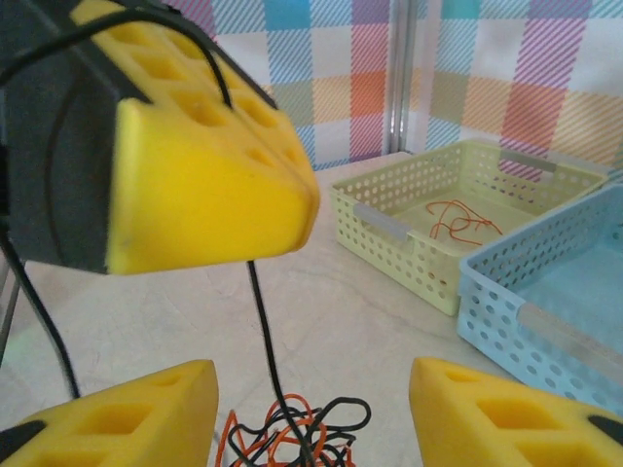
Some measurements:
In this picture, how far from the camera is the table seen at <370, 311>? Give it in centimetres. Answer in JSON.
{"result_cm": 40.0}
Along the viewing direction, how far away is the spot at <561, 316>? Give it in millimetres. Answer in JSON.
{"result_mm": 375}
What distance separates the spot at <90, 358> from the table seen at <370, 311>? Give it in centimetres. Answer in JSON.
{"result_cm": 27.8}
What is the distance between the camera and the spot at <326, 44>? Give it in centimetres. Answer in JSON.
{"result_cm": 71.3}
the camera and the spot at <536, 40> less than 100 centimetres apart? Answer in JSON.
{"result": true}
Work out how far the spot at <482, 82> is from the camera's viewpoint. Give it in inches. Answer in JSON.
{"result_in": 25.6}
